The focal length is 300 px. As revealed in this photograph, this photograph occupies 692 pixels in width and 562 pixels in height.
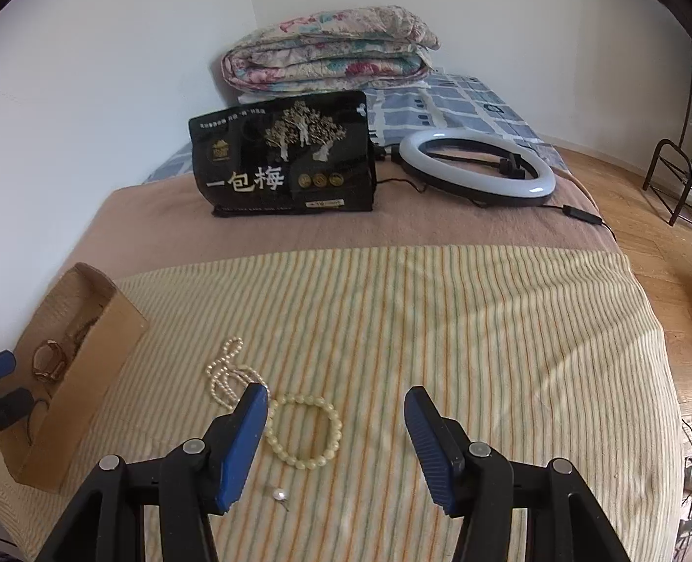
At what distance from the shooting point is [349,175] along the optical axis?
330mm

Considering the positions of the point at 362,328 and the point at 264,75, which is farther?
the point at 264,75

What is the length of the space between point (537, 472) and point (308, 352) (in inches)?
7.92

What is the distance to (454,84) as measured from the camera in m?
0.952

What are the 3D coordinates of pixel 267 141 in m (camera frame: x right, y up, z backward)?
(-0.093, 0.172, -0.330)

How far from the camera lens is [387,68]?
0.830 metres

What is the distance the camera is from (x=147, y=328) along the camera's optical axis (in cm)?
27.9

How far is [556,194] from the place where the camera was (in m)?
0.368

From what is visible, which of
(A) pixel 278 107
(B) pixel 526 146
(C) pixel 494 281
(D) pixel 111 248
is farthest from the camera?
(B) pixel 526 146

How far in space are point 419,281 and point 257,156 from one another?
24.4cm

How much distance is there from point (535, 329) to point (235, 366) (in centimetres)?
26.6

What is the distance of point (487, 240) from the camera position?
1.026ft

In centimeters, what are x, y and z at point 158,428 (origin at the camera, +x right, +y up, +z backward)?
(-16.3, -12.5, -20.1)

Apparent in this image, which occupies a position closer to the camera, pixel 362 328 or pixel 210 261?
pixel 362 328

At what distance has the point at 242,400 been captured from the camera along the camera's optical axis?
0.321 ft

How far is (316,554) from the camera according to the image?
0.136 m

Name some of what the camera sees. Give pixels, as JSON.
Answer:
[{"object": "ring light", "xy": [476, 168]}, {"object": "bracelet", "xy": [305, 430]}, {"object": "necklace", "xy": [227, 376]}]

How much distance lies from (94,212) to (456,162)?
0.755 metres
